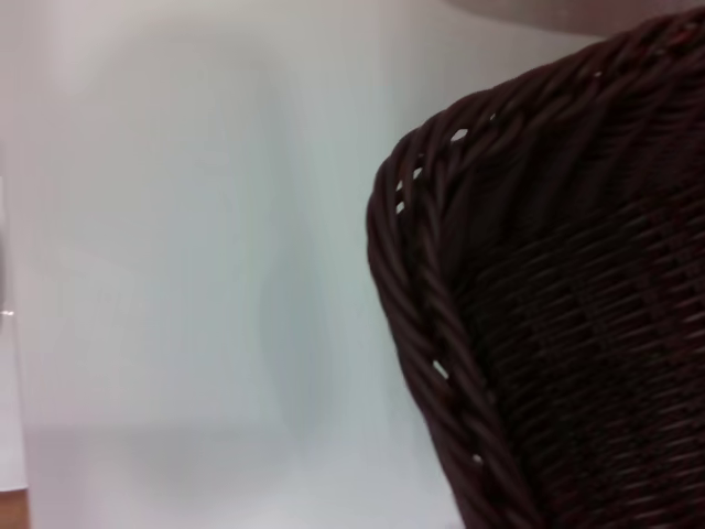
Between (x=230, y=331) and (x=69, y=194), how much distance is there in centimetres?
7.8

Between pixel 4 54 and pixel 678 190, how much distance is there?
25.6cm

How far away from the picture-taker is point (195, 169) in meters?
0.253

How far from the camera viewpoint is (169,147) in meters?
0.253

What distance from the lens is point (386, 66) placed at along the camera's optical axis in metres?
0.263

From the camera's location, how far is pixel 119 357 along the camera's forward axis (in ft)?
0.798

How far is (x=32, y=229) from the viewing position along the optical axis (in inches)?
9.71

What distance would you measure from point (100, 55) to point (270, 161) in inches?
2.98

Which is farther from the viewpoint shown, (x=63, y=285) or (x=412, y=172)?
(x=63, y=285)

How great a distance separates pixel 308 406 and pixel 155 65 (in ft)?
0.464

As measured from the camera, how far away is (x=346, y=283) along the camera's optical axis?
9.91 inches

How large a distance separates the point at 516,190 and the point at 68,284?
6.37 inches

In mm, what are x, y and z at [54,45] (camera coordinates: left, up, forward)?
(116, 84, 255)

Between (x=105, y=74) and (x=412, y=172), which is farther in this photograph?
(x=105, y=74)

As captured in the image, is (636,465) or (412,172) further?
(636,465)

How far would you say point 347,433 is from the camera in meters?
0.245

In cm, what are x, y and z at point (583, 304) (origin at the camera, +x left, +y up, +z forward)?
(-8.0, -1.4, 24.1)

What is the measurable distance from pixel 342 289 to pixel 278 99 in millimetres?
77

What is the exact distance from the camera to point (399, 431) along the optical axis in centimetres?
24.6

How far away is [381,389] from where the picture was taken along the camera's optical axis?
248 mm

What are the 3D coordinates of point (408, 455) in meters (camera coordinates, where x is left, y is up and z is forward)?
(-0.018, -0.070, 0.245)
